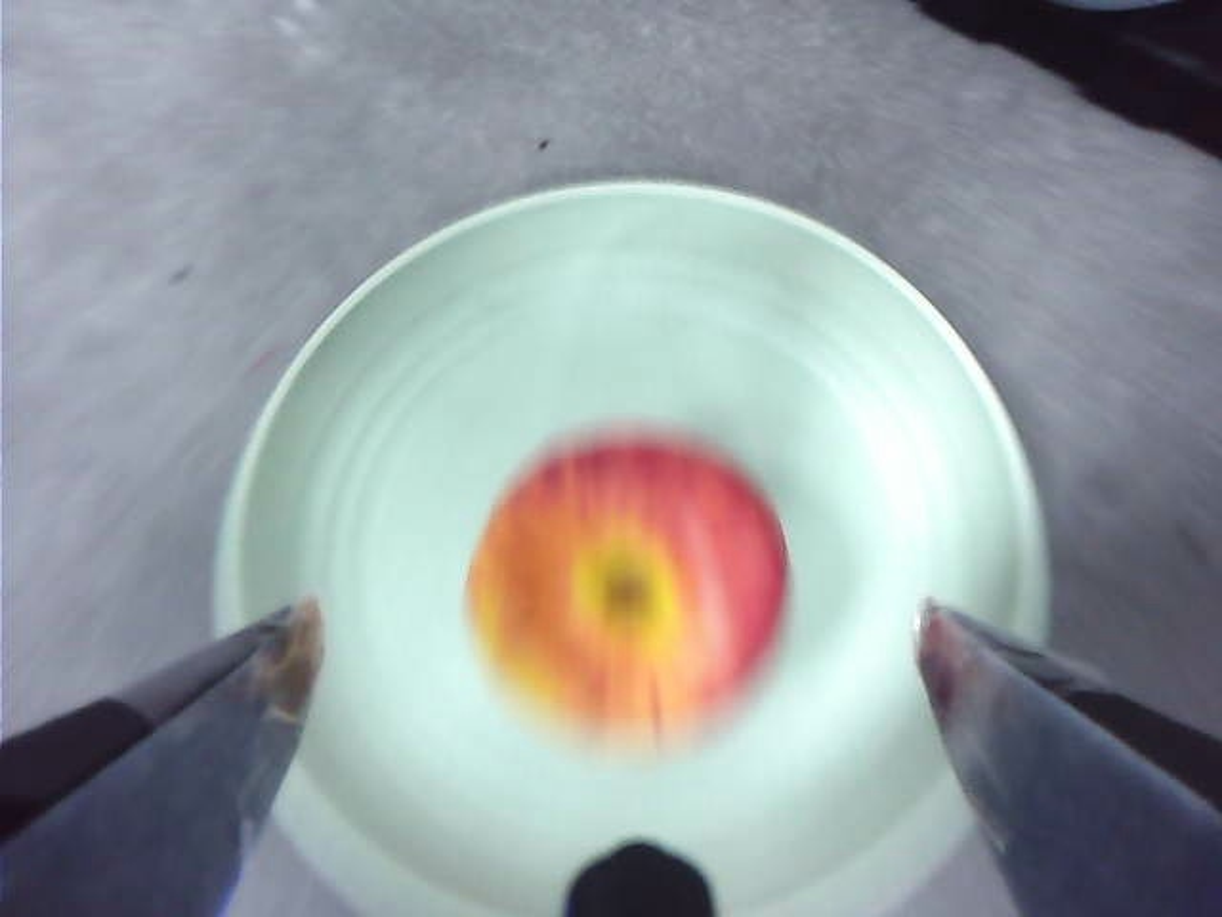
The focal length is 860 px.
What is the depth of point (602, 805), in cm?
21.9
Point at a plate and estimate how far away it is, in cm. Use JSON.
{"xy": [701, 314], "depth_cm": 25.1}
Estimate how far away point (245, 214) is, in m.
0.276
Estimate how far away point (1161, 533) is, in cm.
22.4
